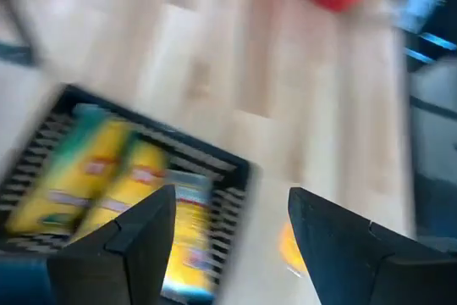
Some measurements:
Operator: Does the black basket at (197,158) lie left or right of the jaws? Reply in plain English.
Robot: Going by the photo, left.
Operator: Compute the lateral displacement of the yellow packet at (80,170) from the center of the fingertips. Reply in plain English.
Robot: Something like 9.6 centimeters left.
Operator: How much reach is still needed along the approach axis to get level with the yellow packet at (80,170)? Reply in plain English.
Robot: Around 7.2 centimeters to go.
